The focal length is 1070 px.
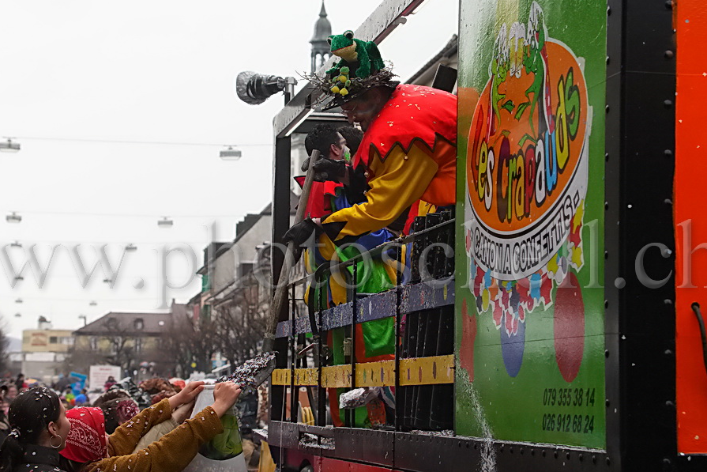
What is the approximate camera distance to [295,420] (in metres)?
7.48

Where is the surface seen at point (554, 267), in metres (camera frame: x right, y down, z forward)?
(0.65, 0.10, 3.46)

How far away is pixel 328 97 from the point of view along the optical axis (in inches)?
269

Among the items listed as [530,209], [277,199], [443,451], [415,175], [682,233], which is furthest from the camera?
[277,199]

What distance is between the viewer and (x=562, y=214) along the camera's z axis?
11.2ft

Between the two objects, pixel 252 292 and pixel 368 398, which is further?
pixel 252 292

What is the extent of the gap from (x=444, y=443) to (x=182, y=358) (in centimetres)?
6590

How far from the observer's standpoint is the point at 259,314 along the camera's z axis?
151ft

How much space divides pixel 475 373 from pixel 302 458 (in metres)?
3.37

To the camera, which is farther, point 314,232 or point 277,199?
point 277,199

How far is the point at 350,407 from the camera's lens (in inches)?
233

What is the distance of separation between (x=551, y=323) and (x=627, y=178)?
24.5 inches

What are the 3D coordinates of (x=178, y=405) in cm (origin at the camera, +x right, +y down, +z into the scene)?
(-83, 80, 503)

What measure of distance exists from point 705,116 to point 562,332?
0.79 meters

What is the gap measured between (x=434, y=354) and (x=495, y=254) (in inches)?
41.7

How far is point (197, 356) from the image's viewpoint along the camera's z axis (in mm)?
60780

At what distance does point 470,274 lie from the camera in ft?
13.9

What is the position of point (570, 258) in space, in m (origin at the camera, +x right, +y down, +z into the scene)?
(0.68, 0.07, 3.34)

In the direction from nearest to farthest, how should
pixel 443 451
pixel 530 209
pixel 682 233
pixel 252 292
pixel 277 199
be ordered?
pixel 682 233, pixel 530 209, pixel 443 451, pixel 277 199, pixel 252 292

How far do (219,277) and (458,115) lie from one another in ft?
237

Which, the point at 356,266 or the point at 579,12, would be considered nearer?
the point at 579,12

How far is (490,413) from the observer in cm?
394

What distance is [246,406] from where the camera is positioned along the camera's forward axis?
20908mm
